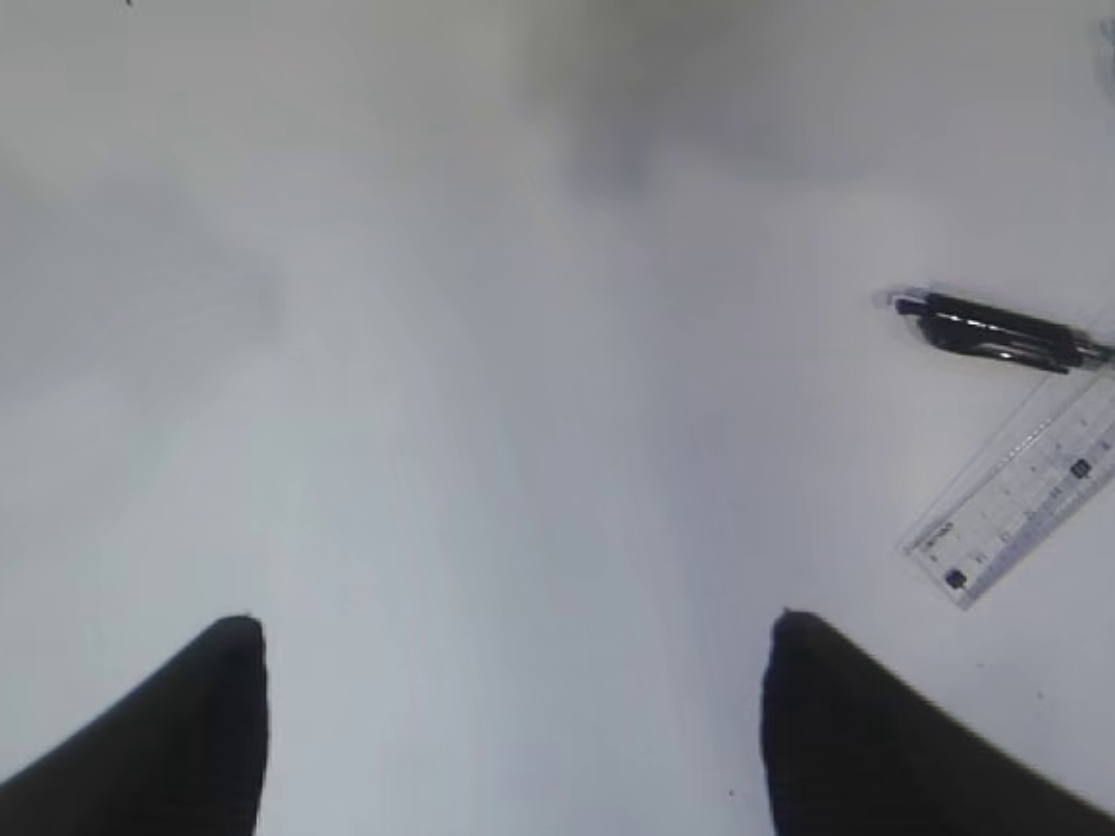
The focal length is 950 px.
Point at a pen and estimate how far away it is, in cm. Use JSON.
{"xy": [988, 331], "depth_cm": 29.1}
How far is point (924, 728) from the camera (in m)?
0.09
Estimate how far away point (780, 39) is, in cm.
28.5
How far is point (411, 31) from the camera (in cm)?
28.5
